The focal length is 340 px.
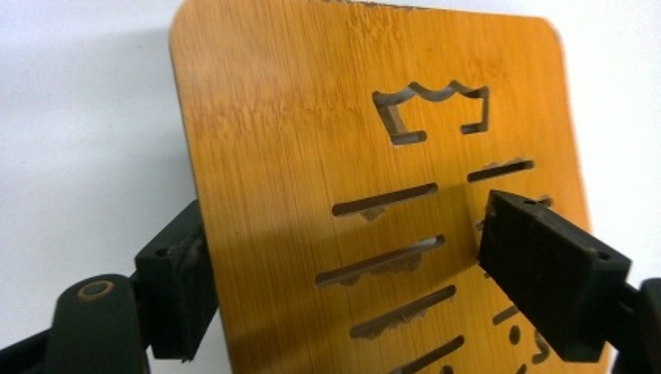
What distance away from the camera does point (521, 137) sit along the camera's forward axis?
10.5 centimetres

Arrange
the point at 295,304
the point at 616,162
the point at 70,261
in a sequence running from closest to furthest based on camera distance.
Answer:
the point at 295,304, the point at 70,261, the point at 616,162

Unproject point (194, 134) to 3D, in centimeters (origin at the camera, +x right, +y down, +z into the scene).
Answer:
(-2.7, -1.1, 6.8)

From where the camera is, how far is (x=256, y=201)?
2.84 inches

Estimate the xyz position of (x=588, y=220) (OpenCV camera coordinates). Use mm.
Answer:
(102, 13, 133)

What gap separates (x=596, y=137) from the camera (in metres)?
0.138

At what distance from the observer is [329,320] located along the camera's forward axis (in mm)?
77

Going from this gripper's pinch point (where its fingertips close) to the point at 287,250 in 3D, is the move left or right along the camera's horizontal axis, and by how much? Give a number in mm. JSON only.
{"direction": "left", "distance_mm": 19}

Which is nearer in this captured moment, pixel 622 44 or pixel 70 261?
pixel 70 261

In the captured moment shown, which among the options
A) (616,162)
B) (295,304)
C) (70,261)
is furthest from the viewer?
(616,162)

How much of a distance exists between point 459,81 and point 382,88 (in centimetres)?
2.5

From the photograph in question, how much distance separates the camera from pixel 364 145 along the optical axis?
0.269 feet

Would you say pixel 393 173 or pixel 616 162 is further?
pixel 616 162

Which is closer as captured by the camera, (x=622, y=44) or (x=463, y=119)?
(x=463, y=119)

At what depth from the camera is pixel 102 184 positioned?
0.117 meters

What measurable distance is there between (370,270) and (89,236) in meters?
0.099

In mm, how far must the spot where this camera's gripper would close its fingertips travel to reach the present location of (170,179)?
67

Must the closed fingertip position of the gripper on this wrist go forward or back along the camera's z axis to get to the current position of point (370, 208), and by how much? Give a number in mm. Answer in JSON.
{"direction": "back", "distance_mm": 31}

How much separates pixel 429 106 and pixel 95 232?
0.117 m

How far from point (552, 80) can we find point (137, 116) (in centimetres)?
15.2

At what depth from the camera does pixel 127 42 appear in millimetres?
118

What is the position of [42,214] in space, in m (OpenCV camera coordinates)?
(-0.098, 0.009, 0.115)

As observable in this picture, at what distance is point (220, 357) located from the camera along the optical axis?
11.9 centimetres

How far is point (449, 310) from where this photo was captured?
0.090m

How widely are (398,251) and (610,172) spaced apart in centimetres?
11.5

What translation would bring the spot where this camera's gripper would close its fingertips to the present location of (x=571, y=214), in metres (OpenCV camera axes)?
(0.074, 0.002, 0.003)
